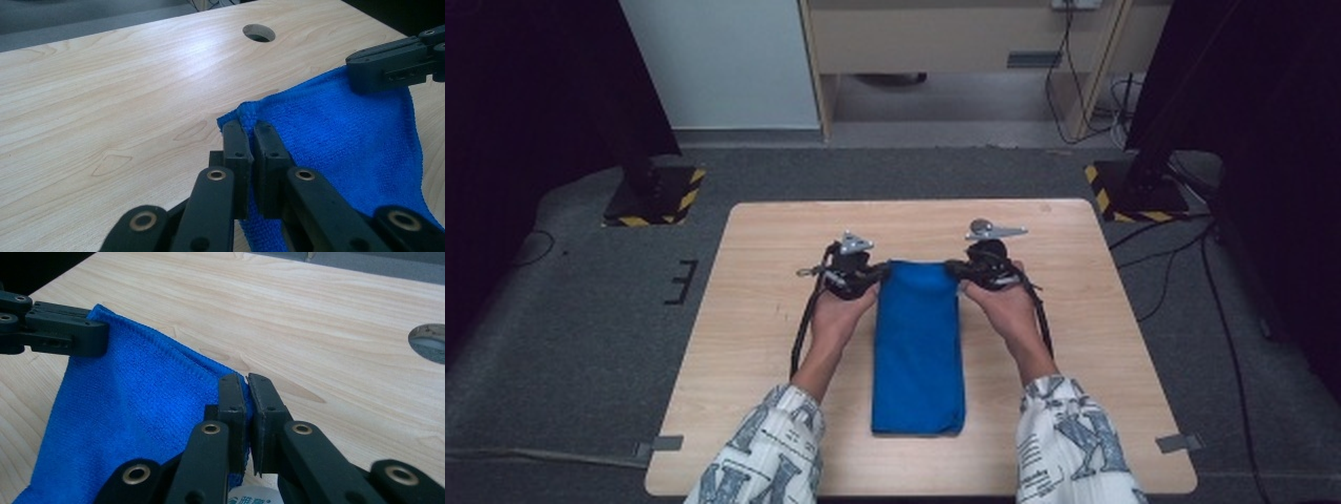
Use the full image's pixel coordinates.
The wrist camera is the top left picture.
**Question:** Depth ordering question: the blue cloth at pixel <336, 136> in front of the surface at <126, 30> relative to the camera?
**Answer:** Yes.

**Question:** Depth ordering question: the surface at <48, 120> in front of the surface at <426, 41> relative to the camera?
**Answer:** No.

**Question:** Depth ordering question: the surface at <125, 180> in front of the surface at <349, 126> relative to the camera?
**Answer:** No.

